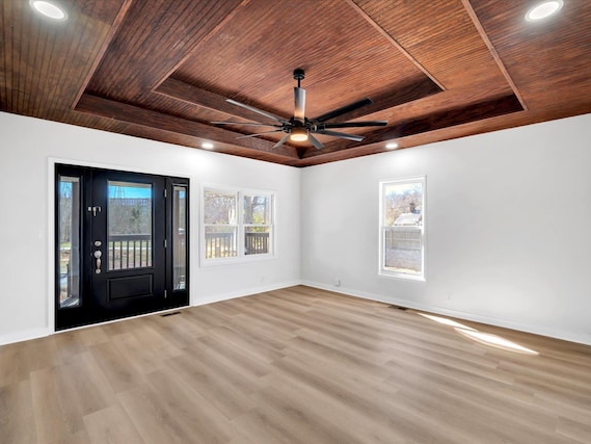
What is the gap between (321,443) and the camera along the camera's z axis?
1.96 metres

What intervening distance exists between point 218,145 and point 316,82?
88.6 inches

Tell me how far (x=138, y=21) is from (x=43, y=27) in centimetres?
62

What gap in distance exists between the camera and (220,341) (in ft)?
11.8

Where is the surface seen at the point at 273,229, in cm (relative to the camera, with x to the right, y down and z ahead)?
(-47, 16, 652)

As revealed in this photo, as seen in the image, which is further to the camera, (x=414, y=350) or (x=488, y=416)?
(x=414, y=350)

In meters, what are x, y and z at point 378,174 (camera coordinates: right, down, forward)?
(1.54, -0.88, 5.57)

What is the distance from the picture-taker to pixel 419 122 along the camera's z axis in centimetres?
437

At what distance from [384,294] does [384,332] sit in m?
1.57

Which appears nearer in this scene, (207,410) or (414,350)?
(207,410)

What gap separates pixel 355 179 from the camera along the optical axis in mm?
5927

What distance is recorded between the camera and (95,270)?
4236mm

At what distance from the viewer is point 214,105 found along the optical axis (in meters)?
3.75

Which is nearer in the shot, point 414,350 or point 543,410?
point 543,410

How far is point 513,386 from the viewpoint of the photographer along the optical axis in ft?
8.61

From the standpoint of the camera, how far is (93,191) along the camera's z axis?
4.22 meters

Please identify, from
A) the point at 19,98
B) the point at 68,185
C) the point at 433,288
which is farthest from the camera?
the point at 433,288

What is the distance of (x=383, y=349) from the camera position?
134 inches

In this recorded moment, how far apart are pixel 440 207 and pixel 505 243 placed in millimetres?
1009

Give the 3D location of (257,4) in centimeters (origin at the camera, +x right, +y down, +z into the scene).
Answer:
(-27, -156, 216)

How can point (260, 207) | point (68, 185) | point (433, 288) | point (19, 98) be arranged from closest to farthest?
point (19, 98) < point (68, 185) < point (433, 288) < point (260, 207)

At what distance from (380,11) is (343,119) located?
2.29 m

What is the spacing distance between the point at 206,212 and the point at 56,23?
11.9 ft
